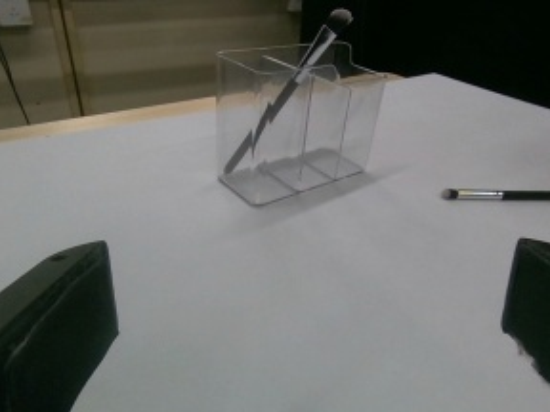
Report the point-to-point distance between the makeup brush located at (338, 20) and the organiser located at (293, 130). Use a full sentence. The makeup brush located at (338, 20) and the organiser located at (293, 130) sit about 0.076 meters from each other.
